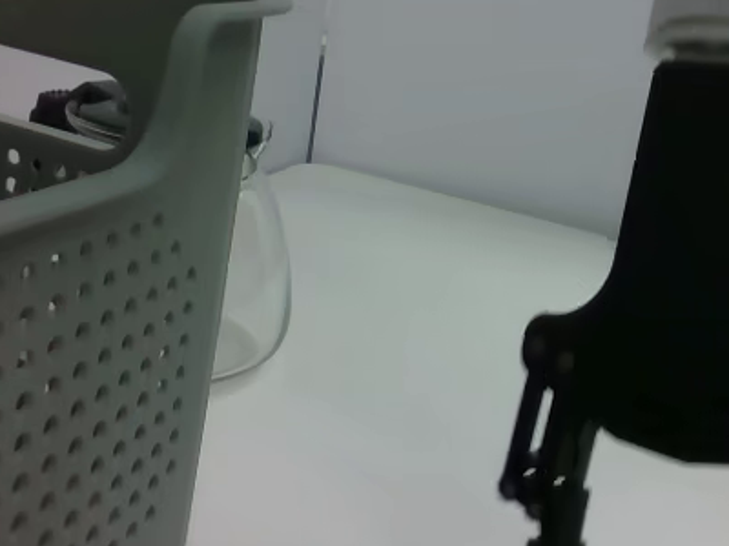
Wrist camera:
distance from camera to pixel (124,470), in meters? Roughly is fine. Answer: 0.30 m
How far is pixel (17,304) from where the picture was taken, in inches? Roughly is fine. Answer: 9 in
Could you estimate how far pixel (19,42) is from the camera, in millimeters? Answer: 381 mm
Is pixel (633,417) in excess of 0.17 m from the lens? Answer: Yes
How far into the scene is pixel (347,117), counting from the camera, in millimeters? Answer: 935 mm
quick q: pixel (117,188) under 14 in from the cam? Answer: Yes
